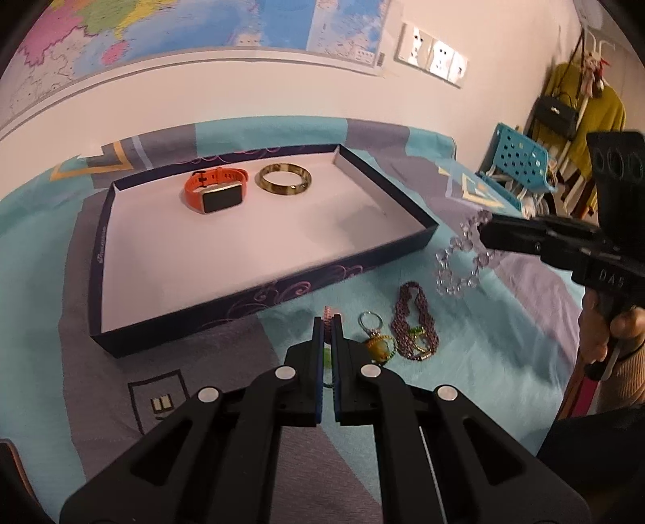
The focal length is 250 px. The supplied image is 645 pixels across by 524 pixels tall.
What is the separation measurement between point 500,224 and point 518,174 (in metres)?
0.830

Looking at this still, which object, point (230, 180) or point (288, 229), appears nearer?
point (288, 229)

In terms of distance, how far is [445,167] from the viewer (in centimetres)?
45.3

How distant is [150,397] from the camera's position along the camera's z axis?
0.340 ft

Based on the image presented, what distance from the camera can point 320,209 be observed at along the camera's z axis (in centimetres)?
25.3

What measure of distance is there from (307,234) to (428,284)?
4.73 inches

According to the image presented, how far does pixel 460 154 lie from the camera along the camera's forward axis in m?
0.653

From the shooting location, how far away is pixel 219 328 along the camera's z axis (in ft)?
0.487

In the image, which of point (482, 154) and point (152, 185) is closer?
point (152, 185)

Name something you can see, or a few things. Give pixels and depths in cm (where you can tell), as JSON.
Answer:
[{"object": "purple bead bracelet", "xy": [415, 323]}, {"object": "orange watch", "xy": [216, 192], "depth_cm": 20.5}, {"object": "key ring", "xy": [377, 343]}, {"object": "navy tray", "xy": [258, 298], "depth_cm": 15.0}, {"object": "blue perforated basket", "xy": [514, 169], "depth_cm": 64.9}, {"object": "pink bead bracelet", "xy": [329, 312]}]

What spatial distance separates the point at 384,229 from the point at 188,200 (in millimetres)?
202

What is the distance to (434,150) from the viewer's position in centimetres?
53.6

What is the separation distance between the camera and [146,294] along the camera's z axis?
0.481 ft

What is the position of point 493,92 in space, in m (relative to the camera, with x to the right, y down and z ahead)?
(0.524, -0.524, 0.500)

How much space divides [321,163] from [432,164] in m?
0.256

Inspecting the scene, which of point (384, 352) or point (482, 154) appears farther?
point (482, 154)

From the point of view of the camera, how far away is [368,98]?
385 millimetres

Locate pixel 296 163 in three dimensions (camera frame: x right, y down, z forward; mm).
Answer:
(-36, -125, 303)
